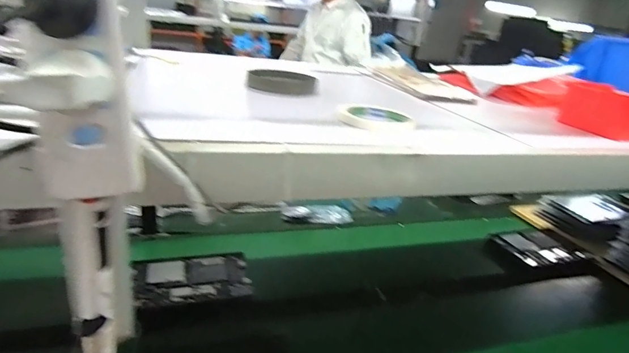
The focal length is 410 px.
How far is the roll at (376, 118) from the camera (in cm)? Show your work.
Edge pixels: (338, 115), (415, 122)
Physical size ≈ 9.9 cm
Apparent size = √((415 - 338)² + (122 - 115)²) = 77 px
Depth = focal length · physical size / apparent size = 410 · 9.9 / 77 = 52.7 cm
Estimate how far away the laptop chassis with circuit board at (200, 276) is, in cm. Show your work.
Edge pixels: (133, 292), (252, 281)
Physical size ≈ 25.5 cm
Apparent size = √((252 - 133)² + (292 - 281)²) = 120 px
Depth = focal length · physical size / apparent size = 410 · 25.5 / 120 = 87.1 cm
